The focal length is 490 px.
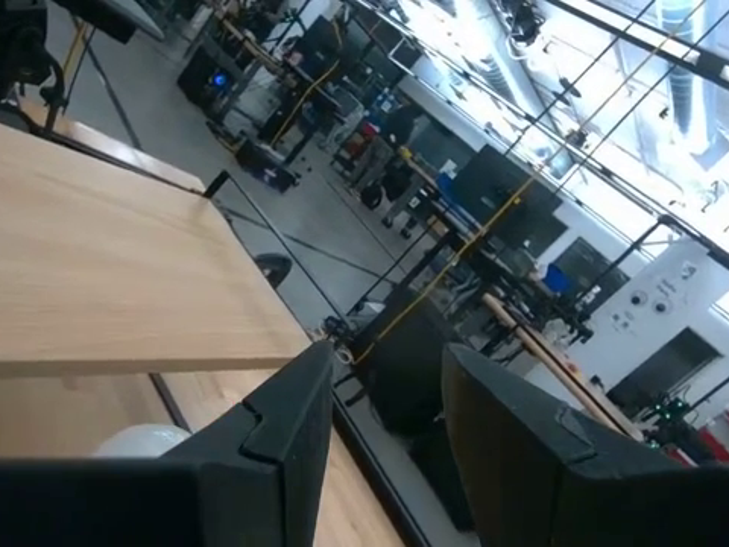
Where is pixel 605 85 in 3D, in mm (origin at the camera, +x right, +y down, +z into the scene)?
(1783, -1390, 3688)

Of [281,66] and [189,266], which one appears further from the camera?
[281,66]

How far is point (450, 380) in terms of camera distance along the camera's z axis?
0.337 ft

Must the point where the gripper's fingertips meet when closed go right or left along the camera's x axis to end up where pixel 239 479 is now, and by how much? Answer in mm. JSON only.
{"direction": "left", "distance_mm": 19}

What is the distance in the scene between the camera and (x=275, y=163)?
4.14m

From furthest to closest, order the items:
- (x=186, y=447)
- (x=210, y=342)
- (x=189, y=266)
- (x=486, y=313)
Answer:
1. (x=486, y=313)
2. (x=189, y=266)
3. (x=210, y=342)
4. (x=186, y=447)

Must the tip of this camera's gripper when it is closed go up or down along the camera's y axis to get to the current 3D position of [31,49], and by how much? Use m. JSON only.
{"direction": "up", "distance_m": 0.255}

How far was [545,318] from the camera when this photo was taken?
312.8 centimetres

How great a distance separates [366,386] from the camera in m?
2.75

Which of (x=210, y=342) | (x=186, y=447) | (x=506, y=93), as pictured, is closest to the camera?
(x=186, y=447)

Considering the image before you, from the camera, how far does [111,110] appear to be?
10.227 ft

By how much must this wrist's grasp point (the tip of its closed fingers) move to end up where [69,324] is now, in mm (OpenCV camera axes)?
(-148, 5, 120)

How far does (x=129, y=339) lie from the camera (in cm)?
24.8

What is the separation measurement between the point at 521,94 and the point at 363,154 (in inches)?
53.99

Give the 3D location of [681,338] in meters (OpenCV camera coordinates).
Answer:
(2.227, 0.454, 3.504)

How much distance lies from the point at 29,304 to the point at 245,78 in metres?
4.48

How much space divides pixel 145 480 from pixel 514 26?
454.2 centimetres

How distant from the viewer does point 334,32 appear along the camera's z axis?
4.30 metres

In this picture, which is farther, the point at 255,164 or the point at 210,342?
the point at 255,164

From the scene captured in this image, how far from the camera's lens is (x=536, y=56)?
390.6cm

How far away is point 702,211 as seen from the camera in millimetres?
3524

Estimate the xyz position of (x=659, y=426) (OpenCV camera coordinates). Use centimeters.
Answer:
(157.6, 81.5, 265.1)

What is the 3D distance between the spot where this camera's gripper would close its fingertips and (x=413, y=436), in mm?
2628

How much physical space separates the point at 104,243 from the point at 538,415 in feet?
0.98

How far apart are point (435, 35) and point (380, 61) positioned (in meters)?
0.52

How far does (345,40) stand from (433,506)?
151.22 inches

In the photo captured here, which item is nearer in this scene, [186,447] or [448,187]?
[186,447]
